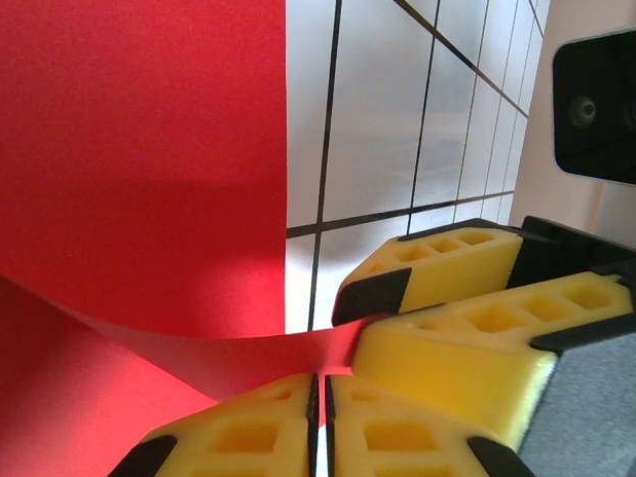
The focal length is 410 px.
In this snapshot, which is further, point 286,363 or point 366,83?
point 366,83

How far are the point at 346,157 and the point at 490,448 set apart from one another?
13.2 cm

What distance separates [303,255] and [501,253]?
2.82 inches

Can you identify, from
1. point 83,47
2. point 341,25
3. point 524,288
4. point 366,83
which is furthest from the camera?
point 366,83

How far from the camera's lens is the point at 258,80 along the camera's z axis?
0.120 m

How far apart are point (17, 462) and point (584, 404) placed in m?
0.120

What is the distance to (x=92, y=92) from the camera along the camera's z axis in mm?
82

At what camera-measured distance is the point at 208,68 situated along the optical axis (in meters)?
0.105

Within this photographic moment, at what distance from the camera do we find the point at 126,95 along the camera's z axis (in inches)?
3.48

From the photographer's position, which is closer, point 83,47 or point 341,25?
point 83,47

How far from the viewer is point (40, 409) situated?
85 millimetres

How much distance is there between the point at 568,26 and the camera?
56.6cm

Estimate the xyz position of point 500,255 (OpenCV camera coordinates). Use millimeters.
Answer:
(57, 5, 127)

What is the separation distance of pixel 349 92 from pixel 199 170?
8.3cm

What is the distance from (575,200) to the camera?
0.594m

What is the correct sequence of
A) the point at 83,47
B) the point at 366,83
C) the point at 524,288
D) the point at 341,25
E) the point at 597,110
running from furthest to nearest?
1. the point at 366,83
2. the point at 341,25
3. the point at 597,110
4. the point at 524,288
5. the point at 83,47

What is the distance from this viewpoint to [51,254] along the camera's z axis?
0.081 metres

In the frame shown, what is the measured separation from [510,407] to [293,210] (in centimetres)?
9.4

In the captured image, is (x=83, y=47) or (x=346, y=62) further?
(x=346, y=62)

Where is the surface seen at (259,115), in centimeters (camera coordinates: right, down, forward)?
(-1.8, -3.7, 12.4)

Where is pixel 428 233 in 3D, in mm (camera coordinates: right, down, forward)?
(39, -2, 142)

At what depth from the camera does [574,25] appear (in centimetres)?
56.4

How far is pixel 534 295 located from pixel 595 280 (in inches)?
0.69
